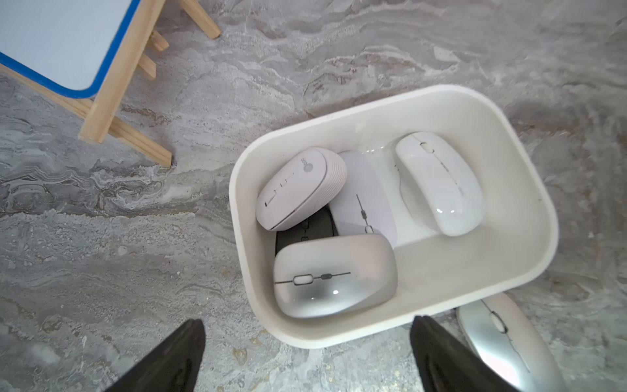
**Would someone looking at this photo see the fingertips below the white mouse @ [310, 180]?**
Yes.

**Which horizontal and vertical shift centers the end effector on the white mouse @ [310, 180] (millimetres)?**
Right: 2 mm, up: 16 mm.

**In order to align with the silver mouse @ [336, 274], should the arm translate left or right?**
Right.

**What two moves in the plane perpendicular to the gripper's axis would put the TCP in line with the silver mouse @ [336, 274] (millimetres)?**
Right: 22 mm, down: 36 mm.

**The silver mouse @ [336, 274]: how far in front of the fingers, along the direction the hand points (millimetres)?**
Roughly 65 mm.

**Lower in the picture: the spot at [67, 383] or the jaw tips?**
The spot at [67, 383].

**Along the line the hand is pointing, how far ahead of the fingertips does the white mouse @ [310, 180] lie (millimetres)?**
Roughly 116 mm.

